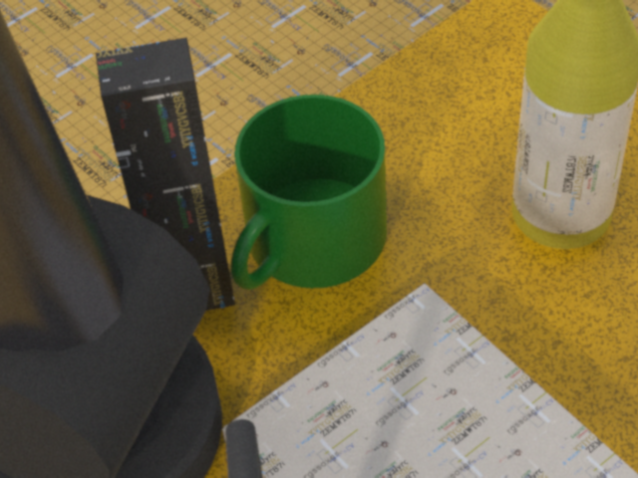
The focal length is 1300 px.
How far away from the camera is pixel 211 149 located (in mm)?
2039

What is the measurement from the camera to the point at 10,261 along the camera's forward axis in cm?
57.9

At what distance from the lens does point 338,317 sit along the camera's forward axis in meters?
0.804

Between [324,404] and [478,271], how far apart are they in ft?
0.502

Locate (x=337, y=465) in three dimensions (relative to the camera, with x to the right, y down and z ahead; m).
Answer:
(0.010, 0.122, 0.702)

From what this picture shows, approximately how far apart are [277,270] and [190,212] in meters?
0.097

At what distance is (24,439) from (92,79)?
61.36 inches

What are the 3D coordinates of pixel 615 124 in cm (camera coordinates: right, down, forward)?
(16.9, -6.5, 74.5)

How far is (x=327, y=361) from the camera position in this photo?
74.3cm

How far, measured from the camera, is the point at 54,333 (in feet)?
2.035

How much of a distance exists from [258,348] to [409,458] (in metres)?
0.135

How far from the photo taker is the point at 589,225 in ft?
2.664

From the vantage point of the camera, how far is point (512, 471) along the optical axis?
694mm

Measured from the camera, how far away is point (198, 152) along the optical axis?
70.0 centimetres

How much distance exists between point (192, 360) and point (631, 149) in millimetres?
336

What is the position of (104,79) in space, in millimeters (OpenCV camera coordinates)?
(-109, -81, 661)

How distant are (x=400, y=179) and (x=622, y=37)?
0.684ft

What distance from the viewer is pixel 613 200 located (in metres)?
0.814
